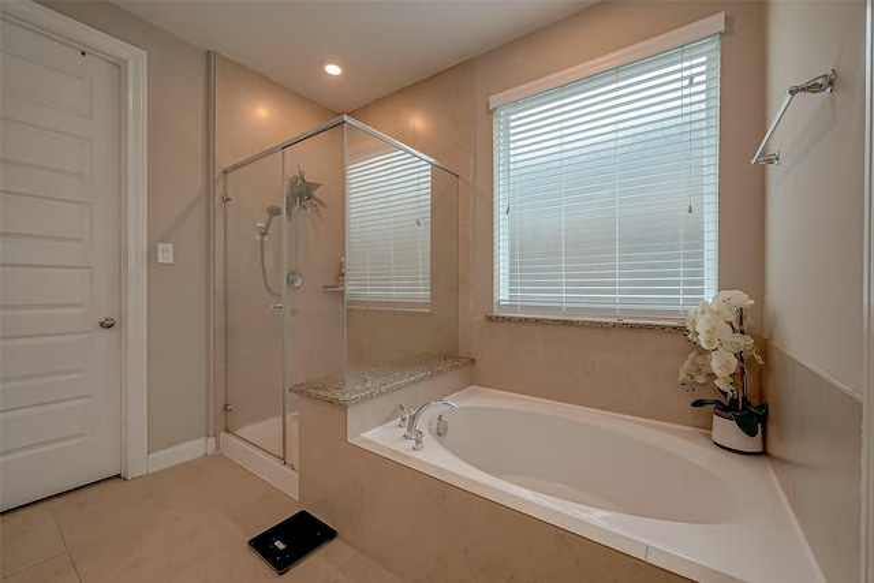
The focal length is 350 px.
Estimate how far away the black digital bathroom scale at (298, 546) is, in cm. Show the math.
Edge pixels: (262, 559), (320, 519)
Real span ≈ 27.9 cm
Apparent span = √((320 - 262)² + (559 - 519)²) = 70 px
Distance = focal length × real span / apparent span = 350 × 27.9 / 70 = 139.5 cm
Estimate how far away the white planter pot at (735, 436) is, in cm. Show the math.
Edge pixels: (711, 428), (764, 443)
Real span ≈ 20.4 cm
Apparent span = √((764 - 711)² + (443 - 428)²) = 55 px
Distance = focal length × real span / apparent span = 350 × 20.4 / 55 = 129.8 cm
